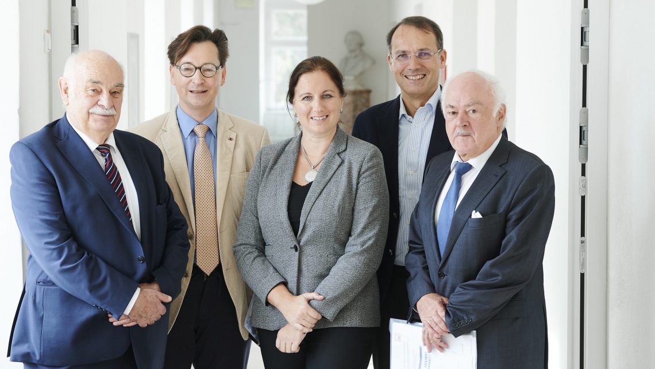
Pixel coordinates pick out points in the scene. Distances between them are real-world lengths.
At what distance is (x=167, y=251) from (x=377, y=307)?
0.90 metres

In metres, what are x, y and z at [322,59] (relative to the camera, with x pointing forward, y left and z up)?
(2.82, 0.02, 0.54)

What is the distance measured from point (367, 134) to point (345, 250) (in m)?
0.71

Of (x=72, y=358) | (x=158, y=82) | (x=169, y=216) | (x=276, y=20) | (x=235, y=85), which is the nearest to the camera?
(x=72, y=358)

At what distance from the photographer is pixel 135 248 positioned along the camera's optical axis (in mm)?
2465

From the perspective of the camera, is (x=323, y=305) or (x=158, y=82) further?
(x=158, y=82)

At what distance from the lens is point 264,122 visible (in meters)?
17.4

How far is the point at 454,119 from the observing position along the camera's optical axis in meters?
2.48

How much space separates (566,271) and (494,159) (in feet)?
4.19

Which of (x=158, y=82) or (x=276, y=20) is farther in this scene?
(x=276, y=20)

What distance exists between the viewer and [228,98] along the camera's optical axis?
15.6 metres

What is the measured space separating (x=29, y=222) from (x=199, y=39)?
115 centimetres

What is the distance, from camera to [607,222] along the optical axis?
10.7ft

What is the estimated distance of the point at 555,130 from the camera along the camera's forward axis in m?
3.66

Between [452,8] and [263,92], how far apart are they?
11.3 metres

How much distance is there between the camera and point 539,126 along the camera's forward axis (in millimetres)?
4004

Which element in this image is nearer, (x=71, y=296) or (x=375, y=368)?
(x=71, y=296)

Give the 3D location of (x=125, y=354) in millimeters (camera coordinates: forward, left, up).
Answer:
(2496, 779, -655)

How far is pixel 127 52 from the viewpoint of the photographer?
6914 mm

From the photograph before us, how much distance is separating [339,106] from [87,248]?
3.92 feet

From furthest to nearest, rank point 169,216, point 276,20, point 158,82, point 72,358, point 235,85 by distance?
point 276,20
point 235,85
point 158,82
point 169,216
point 72,358

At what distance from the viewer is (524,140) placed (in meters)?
4.36

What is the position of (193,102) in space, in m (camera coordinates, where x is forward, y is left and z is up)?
(2.98, 0.62, 0.38)
